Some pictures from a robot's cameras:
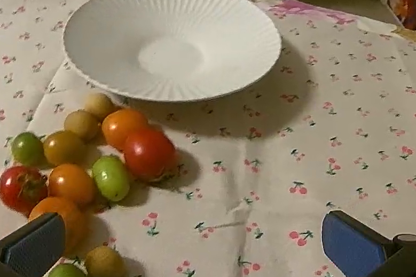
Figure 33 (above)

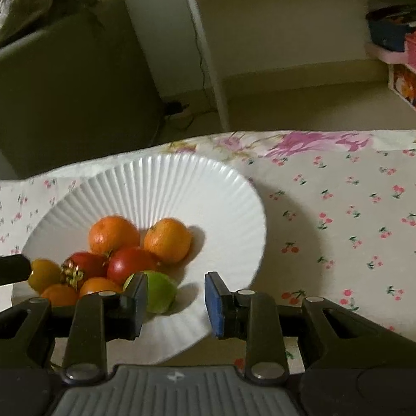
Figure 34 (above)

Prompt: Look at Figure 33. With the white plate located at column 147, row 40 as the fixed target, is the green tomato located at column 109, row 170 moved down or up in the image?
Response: Up.

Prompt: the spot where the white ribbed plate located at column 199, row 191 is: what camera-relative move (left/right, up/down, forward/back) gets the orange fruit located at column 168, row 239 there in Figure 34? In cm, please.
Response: 2.5 centimeters right, 3.7 centimeters up, 3.9 centimeters forward.

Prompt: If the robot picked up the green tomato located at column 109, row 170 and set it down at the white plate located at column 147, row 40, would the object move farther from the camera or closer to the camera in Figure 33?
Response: Farther.

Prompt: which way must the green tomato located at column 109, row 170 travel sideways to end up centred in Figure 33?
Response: Right.

